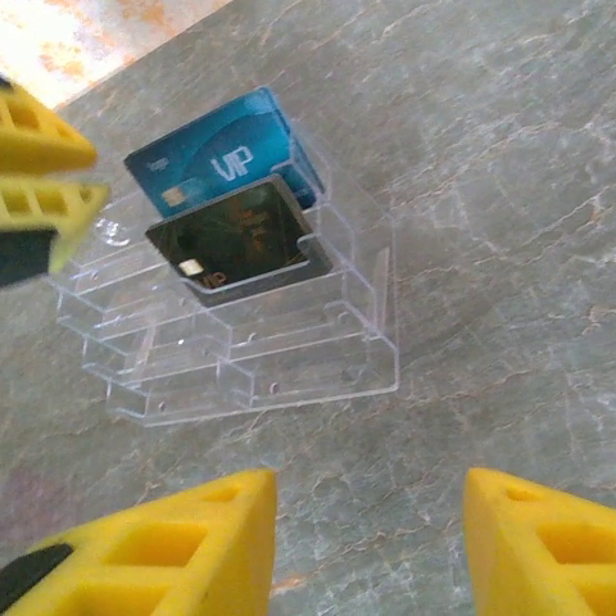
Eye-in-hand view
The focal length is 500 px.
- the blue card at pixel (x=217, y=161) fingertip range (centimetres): 18.9
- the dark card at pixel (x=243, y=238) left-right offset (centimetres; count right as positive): -6.2
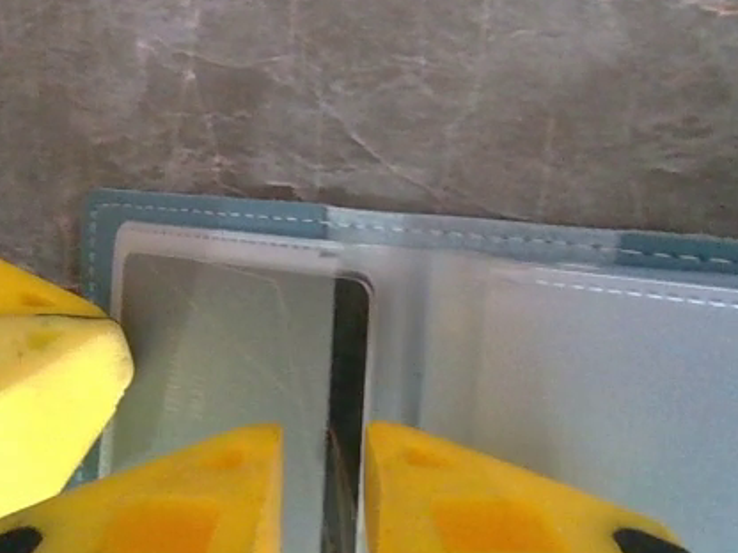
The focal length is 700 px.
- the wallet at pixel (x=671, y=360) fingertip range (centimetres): 4.6
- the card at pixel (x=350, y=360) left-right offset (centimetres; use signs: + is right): +0.4
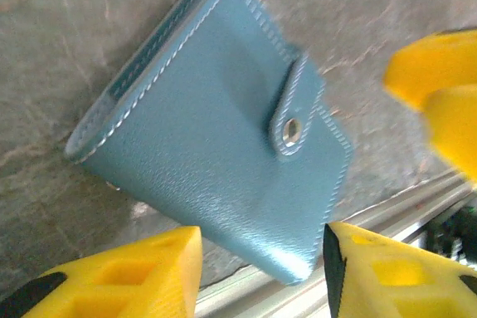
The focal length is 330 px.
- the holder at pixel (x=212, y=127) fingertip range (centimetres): 3.6
